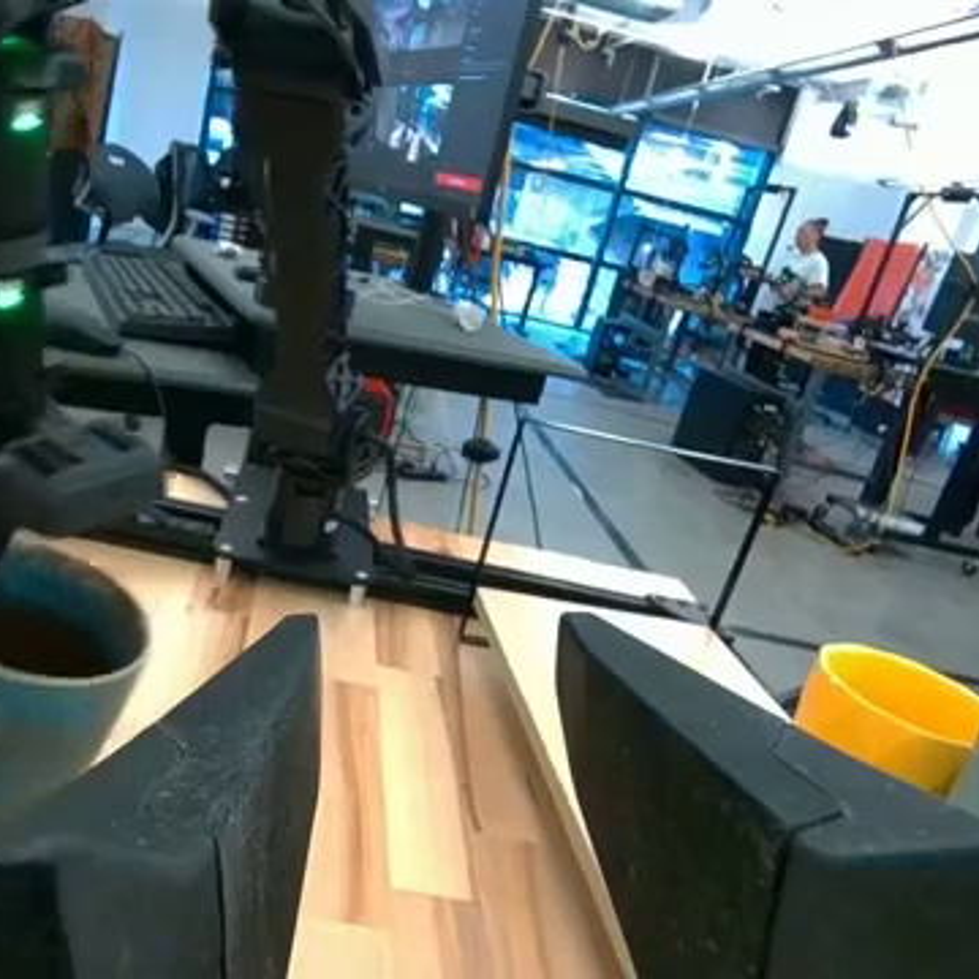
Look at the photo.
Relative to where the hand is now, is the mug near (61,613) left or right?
Left, as far as I can tell.

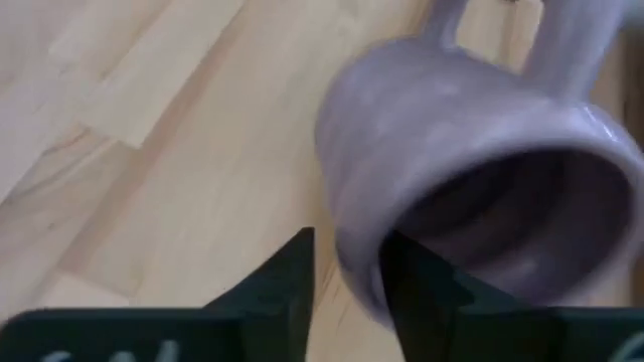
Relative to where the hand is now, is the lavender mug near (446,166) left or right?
Right, as far as I can tell.

